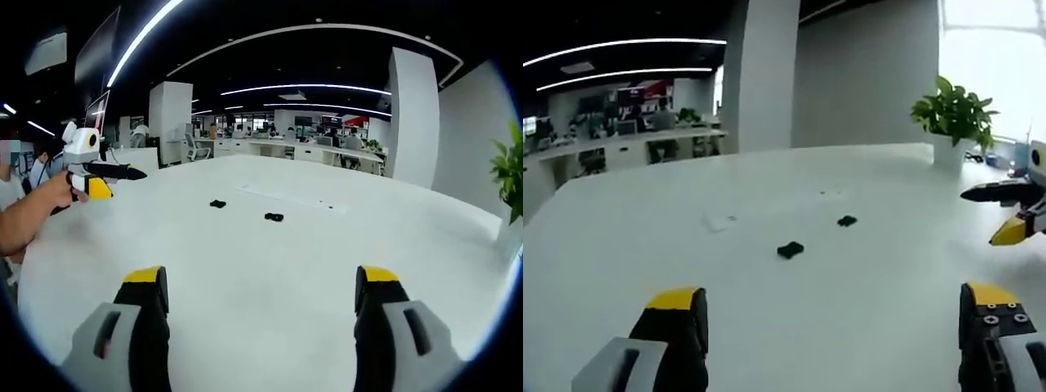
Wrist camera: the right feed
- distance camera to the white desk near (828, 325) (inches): 7.2
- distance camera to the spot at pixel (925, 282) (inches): 8.5
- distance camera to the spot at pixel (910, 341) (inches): 5.9
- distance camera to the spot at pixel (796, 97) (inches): 143.3
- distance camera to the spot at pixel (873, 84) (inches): 97.1
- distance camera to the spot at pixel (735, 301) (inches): 8.4
